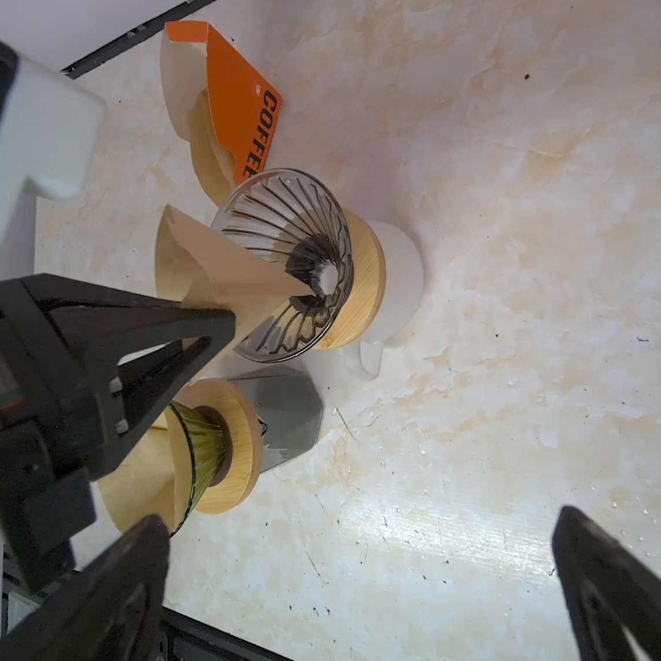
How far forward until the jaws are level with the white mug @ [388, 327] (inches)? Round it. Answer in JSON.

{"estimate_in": 9}

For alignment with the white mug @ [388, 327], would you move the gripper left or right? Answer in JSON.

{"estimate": "right"}

